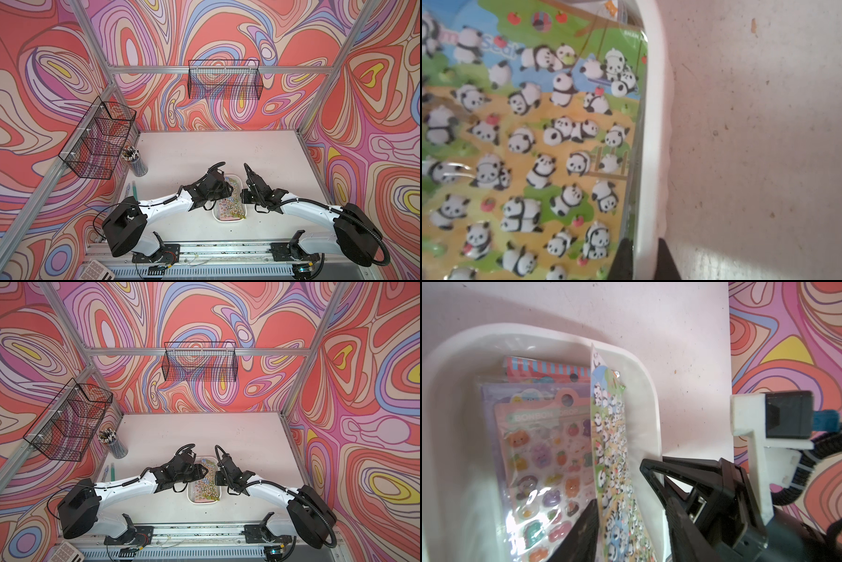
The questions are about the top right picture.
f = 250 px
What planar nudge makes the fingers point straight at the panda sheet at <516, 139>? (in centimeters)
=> Left by 6 centimeters and up by 3 centimeters.
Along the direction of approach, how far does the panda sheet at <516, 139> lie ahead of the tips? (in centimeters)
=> Approx. 3 centimeters.
